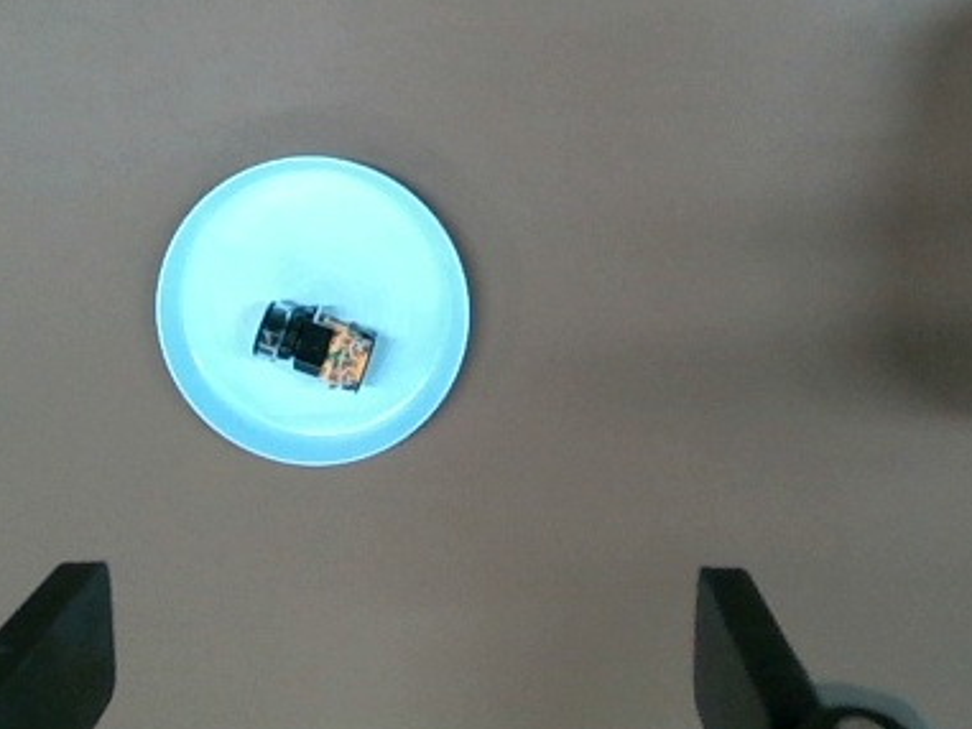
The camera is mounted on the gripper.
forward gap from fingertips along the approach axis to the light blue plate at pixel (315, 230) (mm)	435
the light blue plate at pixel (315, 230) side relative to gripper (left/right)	left
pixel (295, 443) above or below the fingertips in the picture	above
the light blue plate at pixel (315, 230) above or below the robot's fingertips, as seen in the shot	above
